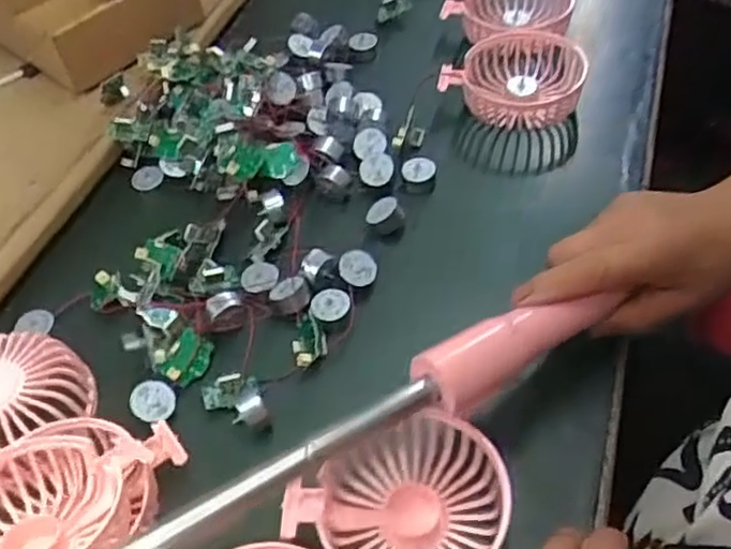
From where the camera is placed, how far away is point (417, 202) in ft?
1.609

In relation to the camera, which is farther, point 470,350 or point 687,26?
point 687,26

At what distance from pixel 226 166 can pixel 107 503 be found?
0.731 ft

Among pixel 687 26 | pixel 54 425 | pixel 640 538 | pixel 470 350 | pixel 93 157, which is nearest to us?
pixel 470 350

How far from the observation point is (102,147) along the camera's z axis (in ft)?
1.711

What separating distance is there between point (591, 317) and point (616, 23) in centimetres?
33.7

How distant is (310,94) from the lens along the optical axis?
21.33 inches

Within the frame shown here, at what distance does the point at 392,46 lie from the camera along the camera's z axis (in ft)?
1.916

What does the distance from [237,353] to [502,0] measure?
1.163 feet

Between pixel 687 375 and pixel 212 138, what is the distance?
438 mm

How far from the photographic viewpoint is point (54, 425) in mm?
377

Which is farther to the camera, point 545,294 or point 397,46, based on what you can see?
point 397,46

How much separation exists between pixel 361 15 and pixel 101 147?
0.354m

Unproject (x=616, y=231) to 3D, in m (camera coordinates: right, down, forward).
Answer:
(0.131, -0.023, 0.371)

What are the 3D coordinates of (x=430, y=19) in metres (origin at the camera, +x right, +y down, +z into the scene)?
(0.053, -0.207, 0.581)

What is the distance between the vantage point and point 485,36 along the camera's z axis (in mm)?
542

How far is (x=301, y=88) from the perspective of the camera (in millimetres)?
554

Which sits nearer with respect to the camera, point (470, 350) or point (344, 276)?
point (470, 350)

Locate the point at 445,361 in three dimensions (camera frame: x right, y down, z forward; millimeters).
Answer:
(37, 41, 332)

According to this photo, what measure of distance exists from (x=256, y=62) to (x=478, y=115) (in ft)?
0.550

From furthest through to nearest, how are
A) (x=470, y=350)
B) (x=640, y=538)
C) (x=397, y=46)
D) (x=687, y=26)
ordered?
(x=687, y=26) > (x=397, y=46) > (x=640, y=538) > (x=470, y=350)

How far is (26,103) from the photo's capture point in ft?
1.897

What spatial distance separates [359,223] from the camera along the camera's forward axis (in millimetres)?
494
